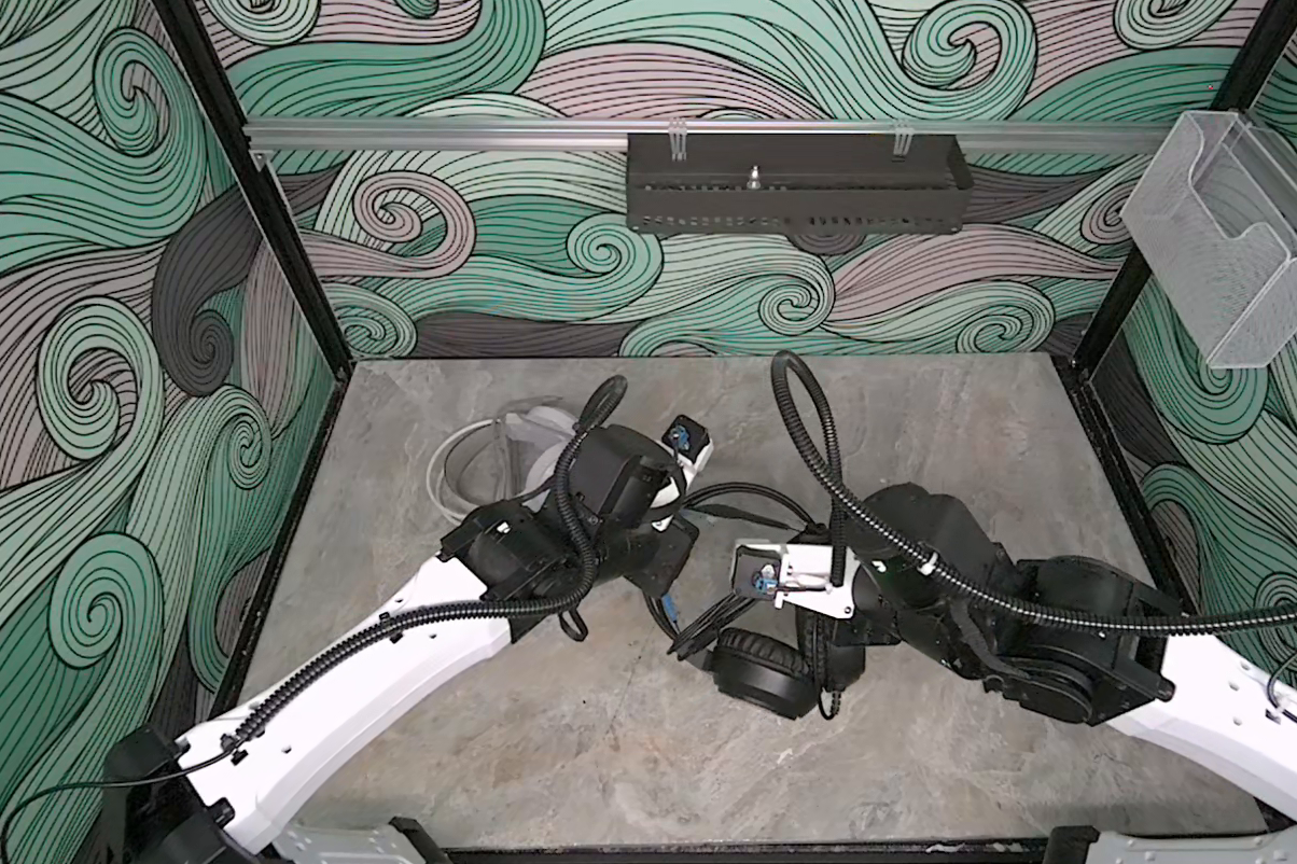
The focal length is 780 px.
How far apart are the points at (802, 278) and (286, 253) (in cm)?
74.4
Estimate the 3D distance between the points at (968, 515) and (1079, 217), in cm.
83.4
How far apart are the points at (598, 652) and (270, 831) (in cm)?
53.1
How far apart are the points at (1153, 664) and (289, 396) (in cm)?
110.6
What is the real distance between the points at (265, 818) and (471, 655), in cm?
13.5
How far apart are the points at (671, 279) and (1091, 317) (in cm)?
66.3
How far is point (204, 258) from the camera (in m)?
0.94
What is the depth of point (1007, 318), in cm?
125.1
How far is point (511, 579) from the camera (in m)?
0.49
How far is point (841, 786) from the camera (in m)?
0.83
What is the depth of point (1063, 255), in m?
1.16
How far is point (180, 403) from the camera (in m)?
0.89
